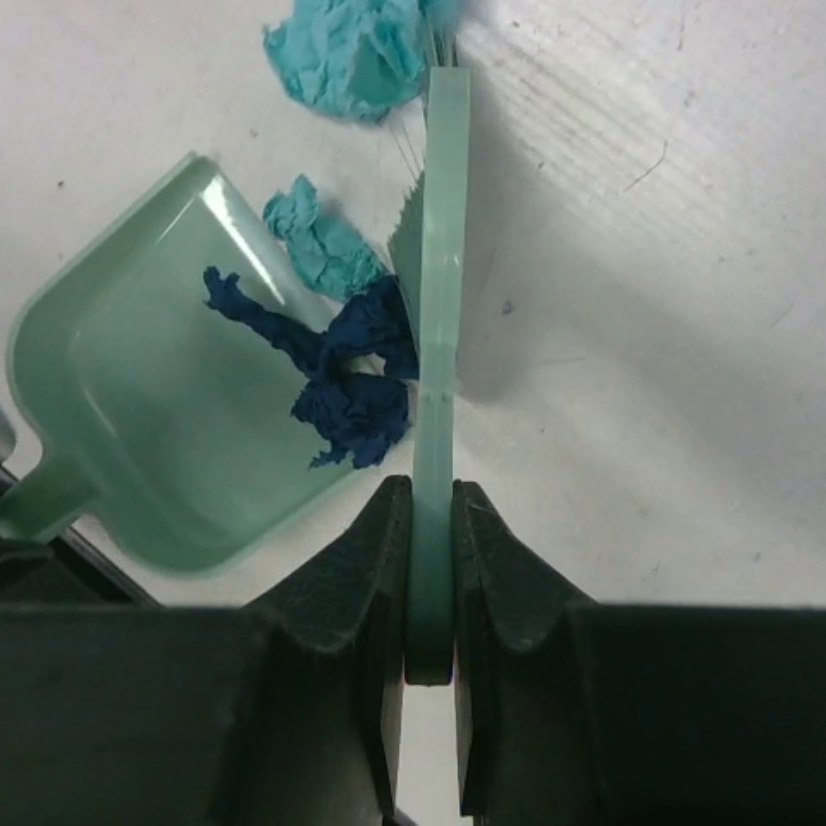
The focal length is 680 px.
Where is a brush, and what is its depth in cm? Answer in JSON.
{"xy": [446, 258], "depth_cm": 14.9}
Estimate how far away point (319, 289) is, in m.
0.27
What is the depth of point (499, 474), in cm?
27.2
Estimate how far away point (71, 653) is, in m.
0.03
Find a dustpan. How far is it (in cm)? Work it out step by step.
Location: (157, 396)
Edges: (45, 285), (252, 544)
Size in pixels = sqrt((252 - 45)^2 + (544 - 285)^2) = 332 px
True size ≈ 14.8 cm
Distance from the camera = focal length * true size / size in pixels = 680 * 14.8 / 332 = 30.3 cm
